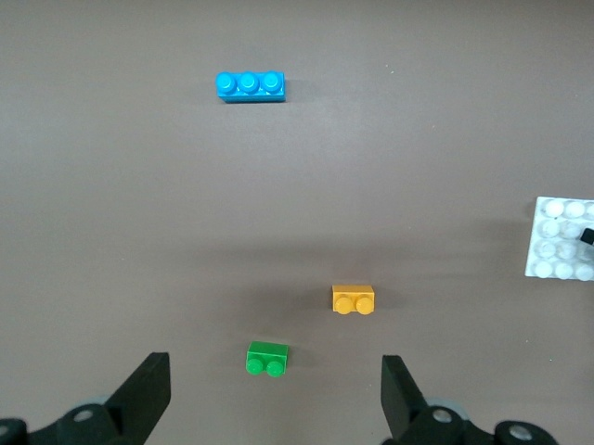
What's the depth to the spot at pixel (172,106)?
1: 90.7cm
2: 54.6cm
3: 32.8cm
4: 19.8cm
2: 54.6cm

Can you estimate how far the spot at pixel (220,65) is from the spot at pixel (172,106)?
1: 9.6cm
2: 4.8cm
1: 9.6cm

Estimate how far from the lens the spot at pixel (112,98) is.
1: 26.7cm
2: 54.6cm
3: 111.8cm
2: 54.6cm

Length of the straight line joining the spot at pixel (449,326) and the spot at pixel (261,212)?
1: 20.7cm
2: 11.9cm
3: 36.1cm
3: 36.1cm

